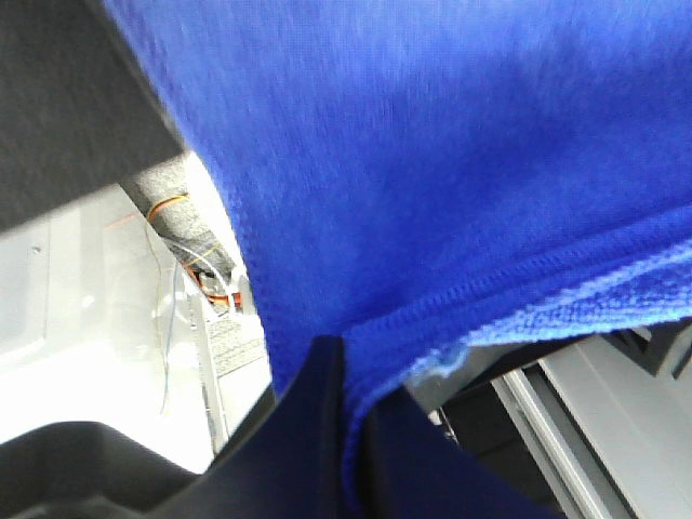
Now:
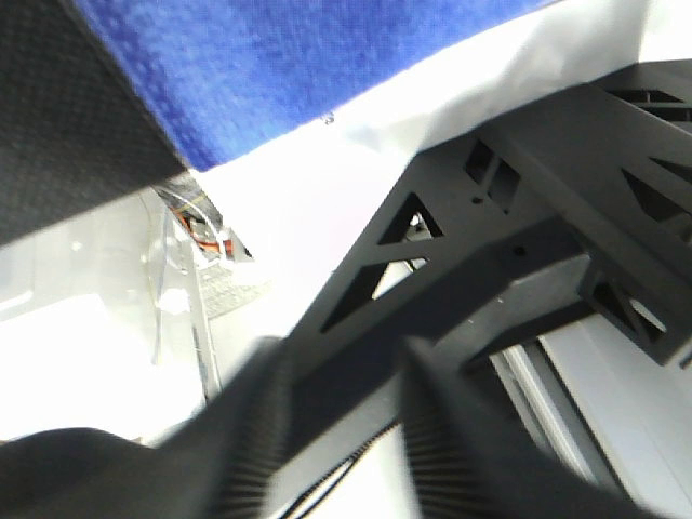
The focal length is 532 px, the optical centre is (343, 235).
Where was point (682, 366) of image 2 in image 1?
[675, 375]
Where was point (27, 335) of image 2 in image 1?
[37, 386]
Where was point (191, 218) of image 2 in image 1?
[201, 272]
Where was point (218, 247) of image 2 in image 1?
[228, 300]
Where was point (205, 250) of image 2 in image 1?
[215, 304]
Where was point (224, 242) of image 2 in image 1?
[233, 295]
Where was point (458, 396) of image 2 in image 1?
on the gripper
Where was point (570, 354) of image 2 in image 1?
[570, 377]
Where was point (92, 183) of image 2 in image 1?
[105, 162]
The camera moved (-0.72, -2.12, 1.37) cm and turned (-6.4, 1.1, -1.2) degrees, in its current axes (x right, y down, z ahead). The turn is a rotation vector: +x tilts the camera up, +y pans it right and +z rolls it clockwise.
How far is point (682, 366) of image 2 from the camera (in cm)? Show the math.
In image 1: (675, 375)
Lens distortion: small
With the camera's turn undone = (675, 375) rotated by (6.4, -1.1, 1.2) degrees = (651, 318)
Parallax in y = 318 - 366 = -48 px
Pixels from centre = 318 - 235 = 83 px
Depth = (focal length * move down - pixels from centre * move ahead) / parallax = (532 * (-2.12) - 83 * 1.37) / (-48) = (-1127.84 - 113.71) / (-48) = -1241.55 / (-48) = 25.9 cm
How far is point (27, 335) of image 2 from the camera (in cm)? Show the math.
In image 1: (37, 386)
Lens distortion: small
With the camera's turn undone = (37, 386) rotated by (6.4, -1.1, 1.2) degrees = (28, 318)
Parallax in y = 318 - 335 = -17 px
Pixels from centre = 318 - 235 = 83 px
Depth = (focal length * move down - pixels from centre * move ahead) / parallax = (532 * (-2.12) - 83 * 1.37) / (-17) = (-1127.84 - 113.71) / (-17) = -1241.55 / (-17) = 73.0 cm
